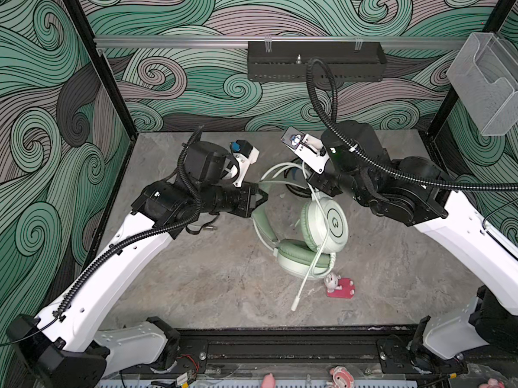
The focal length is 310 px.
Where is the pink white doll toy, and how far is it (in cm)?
(342, 383), 68.5 cm
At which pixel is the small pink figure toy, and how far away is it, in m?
(268, 386), 0.700 m
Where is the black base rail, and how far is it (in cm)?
(408, 347), 74.9 cm
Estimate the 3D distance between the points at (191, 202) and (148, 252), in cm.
9.4
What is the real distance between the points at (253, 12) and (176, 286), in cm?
80.4
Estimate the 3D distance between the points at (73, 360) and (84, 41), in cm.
89.9
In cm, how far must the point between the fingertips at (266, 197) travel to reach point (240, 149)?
13.7
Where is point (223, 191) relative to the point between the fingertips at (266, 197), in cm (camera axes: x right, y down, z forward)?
-7.9, -2.4, -11.4
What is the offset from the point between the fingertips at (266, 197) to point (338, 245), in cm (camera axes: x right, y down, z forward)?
12.5, 6.4, -15.6
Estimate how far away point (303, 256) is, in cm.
54.3
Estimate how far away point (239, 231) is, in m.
0.973
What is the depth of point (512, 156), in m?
0.892
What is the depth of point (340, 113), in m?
1.233
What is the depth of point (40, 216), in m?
0.782
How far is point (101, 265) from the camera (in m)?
0.421
